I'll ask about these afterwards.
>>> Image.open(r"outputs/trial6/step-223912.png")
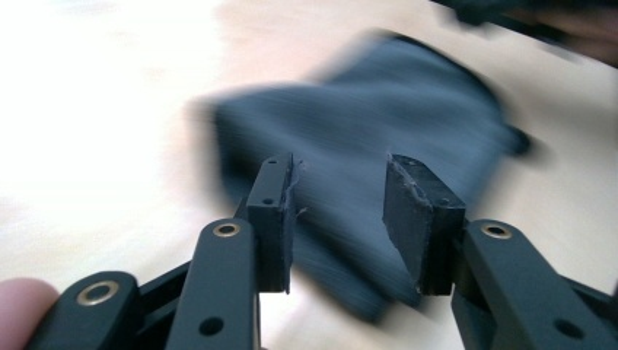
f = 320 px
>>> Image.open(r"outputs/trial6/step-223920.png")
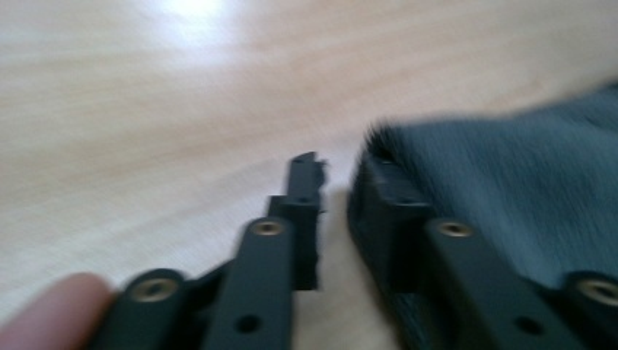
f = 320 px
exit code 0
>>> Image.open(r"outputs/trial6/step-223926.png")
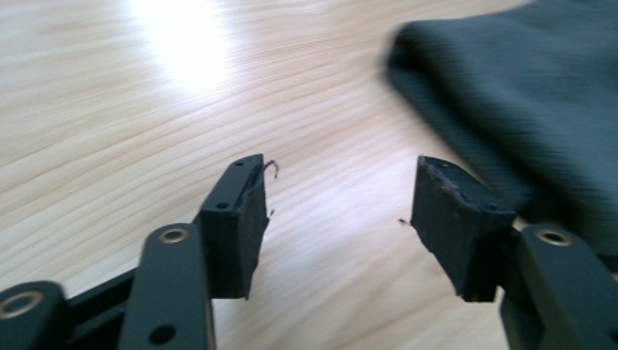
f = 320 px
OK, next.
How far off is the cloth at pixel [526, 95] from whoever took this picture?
16.5 cm, roughly.
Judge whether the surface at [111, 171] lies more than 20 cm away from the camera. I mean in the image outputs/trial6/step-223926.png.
No.
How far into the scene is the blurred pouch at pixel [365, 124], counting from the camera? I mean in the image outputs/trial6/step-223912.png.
21.0 cm from the camera.
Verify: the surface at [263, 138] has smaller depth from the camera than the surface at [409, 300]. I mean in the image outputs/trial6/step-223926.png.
No.
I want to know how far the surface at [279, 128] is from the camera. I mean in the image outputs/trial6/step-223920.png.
Roughly 13.0 cm from the viewpoint.
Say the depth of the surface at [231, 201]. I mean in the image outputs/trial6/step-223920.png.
11.1 cm or so.
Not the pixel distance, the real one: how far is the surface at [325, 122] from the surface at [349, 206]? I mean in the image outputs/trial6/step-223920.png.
Around 4.2 cm.
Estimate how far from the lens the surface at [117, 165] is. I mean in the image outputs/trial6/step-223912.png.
Somewhere near 18.3 cm.
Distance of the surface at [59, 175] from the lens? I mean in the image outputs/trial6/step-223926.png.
It's about 13.3 cm away.
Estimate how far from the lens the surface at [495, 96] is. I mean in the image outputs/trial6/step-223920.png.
About 17.0 cm from the camera.
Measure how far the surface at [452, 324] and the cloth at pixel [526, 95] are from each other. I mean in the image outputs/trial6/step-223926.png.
That's roughly 12.5 cm.
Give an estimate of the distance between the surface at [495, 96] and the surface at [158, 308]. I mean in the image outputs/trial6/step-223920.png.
Around 18.4 cm, point to point.
